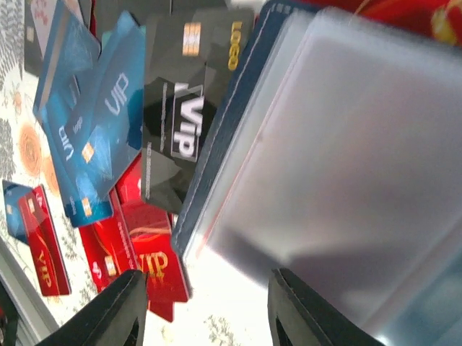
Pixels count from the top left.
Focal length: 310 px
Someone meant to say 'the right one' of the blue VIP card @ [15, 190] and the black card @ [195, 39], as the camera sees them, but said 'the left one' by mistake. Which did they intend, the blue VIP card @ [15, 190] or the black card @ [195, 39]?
the black card
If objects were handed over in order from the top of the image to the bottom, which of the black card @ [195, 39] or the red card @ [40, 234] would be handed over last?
the red card
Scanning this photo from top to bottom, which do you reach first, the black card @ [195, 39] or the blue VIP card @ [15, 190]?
the black card
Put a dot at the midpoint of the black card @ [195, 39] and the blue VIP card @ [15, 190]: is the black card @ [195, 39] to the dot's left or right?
right
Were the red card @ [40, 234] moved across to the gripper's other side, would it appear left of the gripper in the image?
no
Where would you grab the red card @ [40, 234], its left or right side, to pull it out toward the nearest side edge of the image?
left
